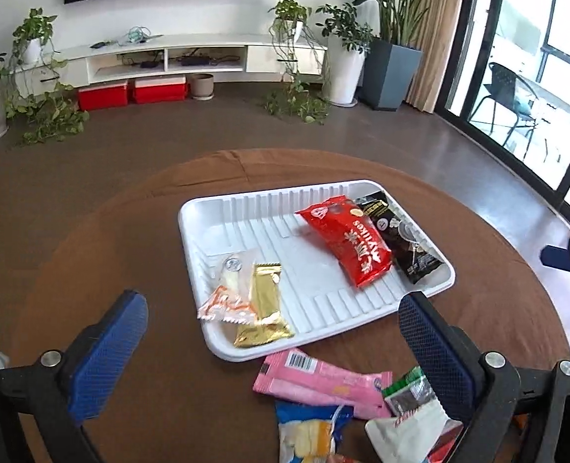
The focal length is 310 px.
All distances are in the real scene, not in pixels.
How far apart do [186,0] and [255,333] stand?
216.3cm

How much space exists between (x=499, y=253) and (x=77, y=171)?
159.1 centimetres

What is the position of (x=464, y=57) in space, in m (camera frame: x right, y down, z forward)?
(1.821, -1.689, 2.293)

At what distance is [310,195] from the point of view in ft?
1.383

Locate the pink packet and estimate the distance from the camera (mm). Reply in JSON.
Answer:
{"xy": [321, 382], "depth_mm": 234}

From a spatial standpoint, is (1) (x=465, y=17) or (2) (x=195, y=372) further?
(1) (x=465, y=17)

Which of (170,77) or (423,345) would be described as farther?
(170,77)

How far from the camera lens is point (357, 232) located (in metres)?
0.346

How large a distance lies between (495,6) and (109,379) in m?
3.375

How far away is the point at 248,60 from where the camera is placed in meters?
1.699

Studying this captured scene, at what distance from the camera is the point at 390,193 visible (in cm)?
50.1

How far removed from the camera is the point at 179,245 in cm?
36.0

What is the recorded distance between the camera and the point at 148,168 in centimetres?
128.6

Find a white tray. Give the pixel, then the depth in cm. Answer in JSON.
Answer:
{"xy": [203, 216], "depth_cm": 37.5}

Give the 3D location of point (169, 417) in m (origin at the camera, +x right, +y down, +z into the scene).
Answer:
(-0.097, 0.163, 0.215)

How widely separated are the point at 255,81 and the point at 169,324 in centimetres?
223.4

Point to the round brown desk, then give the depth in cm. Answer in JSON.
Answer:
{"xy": [123, 236], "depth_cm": 35.3}

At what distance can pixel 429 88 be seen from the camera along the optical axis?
2.423 m

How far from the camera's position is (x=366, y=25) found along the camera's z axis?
1.817 metres

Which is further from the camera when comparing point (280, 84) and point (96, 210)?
point (280, 84)
